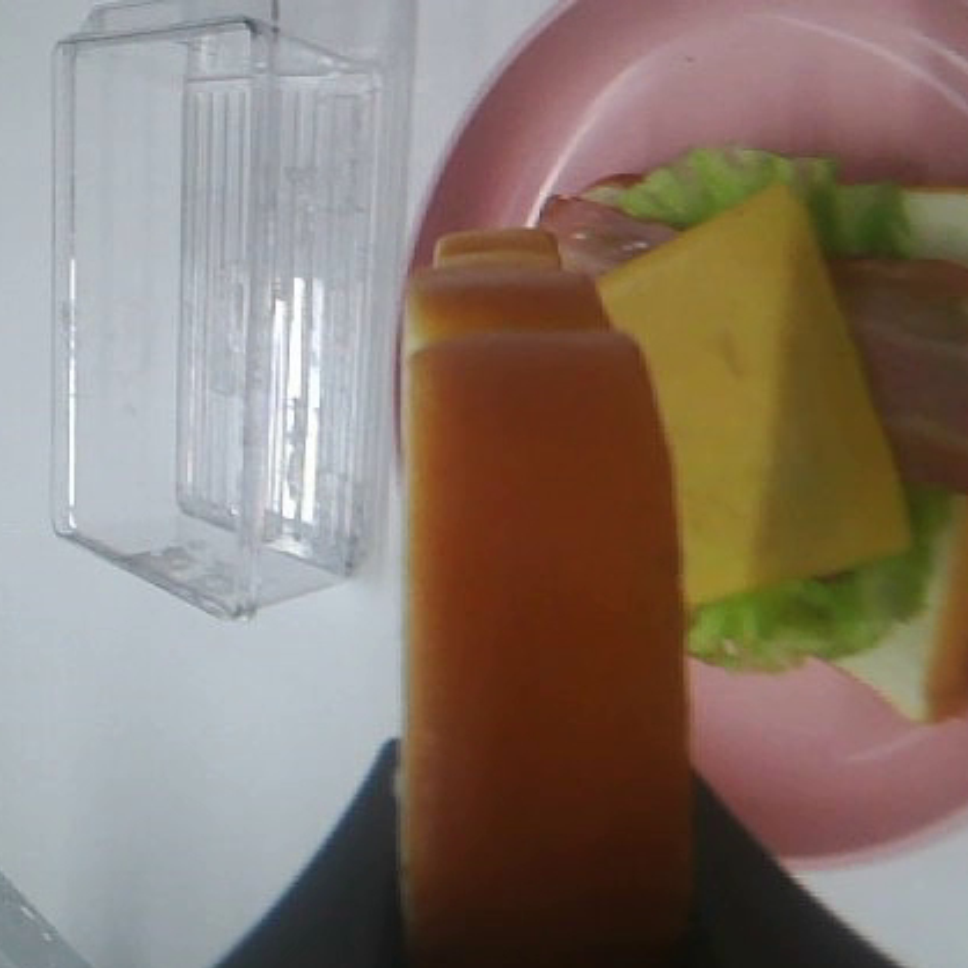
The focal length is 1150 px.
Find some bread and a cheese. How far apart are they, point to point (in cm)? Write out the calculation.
Bread: pixel (545, 781), depth ~ 7.5 cm
Cheese: pixel (783, 462), depth ~ 24.6 cm
Offset in the image plane ~ 6.3 cm
Depth offset = 24.6 - 7.5 = 17.1 cm
Straight-line distance = sqrt(offset in the image plane**2 + depth offset**2) = sqrt(6.3**2 + 17.1**2) = 18.2 cm
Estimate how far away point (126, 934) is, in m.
0.564
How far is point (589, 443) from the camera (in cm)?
7.6
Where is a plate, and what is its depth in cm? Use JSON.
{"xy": [922, 91], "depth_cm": 25.1}
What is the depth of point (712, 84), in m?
0.288
